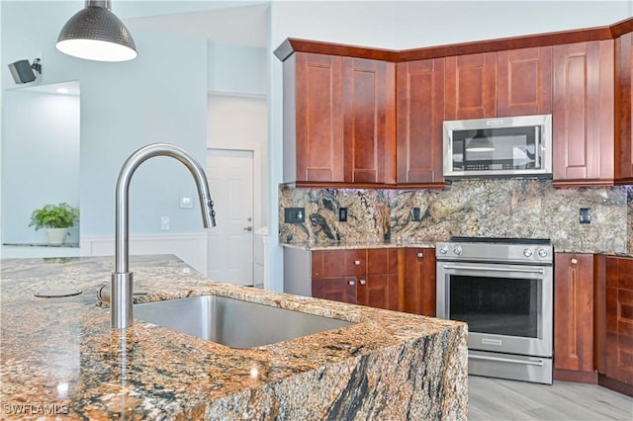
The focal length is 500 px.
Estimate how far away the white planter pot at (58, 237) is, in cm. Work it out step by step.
Edges: (45, 232), (68, 232)
Physical size ~ 22.5 cm
Size in pixels = 68 - 45 = 23 px
Depth = focal length * physical size / size in pixels = 500 * 22.5 / 23 = 489.1 cm
